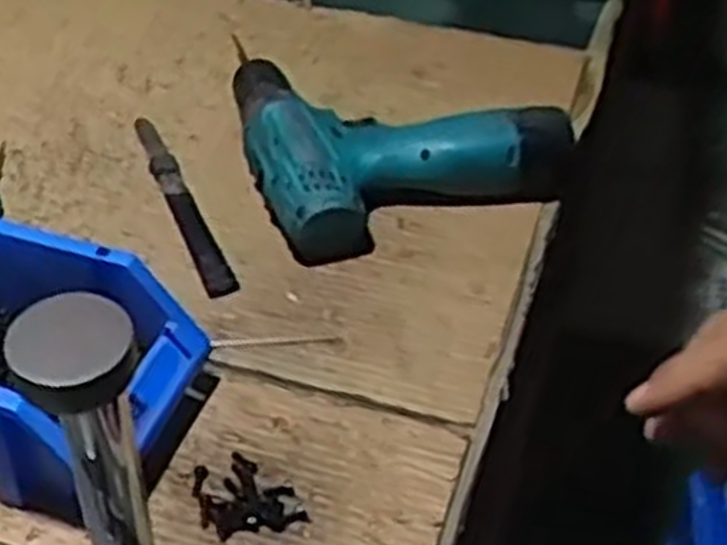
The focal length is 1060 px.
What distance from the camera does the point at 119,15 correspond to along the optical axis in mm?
808

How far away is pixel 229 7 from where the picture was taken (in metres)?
0.813

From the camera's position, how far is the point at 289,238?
0.647m

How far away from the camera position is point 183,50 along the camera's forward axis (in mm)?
782

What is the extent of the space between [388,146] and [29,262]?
23.4cm

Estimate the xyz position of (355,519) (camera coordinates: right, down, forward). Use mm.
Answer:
(-4, 119, 514)

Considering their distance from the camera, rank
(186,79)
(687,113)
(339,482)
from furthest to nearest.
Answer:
(687,113) → (186,79) → (339,482)

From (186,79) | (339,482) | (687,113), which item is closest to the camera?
(339,482)

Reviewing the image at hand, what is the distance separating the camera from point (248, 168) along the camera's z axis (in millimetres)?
689

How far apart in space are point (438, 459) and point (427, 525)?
4.0cm

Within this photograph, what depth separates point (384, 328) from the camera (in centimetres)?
60.6

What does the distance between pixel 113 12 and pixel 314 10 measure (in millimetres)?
156

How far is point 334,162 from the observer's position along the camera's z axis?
64.1 cm

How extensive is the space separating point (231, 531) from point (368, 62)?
394 millimetres

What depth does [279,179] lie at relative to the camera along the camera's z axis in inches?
25.17

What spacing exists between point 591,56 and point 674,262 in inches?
25.11

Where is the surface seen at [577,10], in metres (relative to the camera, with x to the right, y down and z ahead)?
(0.171, -0.210, 0.868)

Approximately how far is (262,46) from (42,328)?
492 mm

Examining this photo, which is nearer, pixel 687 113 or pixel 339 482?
pixel 339 482

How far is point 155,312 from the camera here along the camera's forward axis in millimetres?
544

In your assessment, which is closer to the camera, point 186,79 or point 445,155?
point 445,155

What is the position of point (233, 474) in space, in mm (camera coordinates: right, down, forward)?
(-65, 101, 529)

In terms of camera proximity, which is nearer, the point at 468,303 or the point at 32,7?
the point at 468,303
